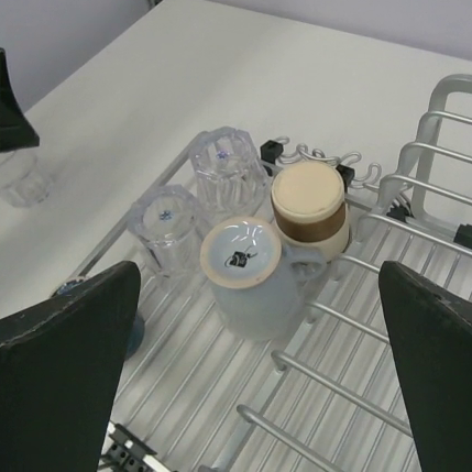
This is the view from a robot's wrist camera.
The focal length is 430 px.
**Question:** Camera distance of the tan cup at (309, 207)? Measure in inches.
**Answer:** It's about 14.6in away.

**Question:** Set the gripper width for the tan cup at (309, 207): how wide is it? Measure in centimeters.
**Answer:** Around 6.3cm across.

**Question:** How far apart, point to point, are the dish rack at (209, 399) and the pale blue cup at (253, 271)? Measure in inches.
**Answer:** Best guess: 6.4in.

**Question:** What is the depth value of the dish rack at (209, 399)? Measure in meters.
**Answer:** About 0.414m from the camera.

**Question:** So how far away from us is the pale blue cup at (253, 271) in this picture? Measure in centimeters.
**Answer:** Looks like 33.6cm.

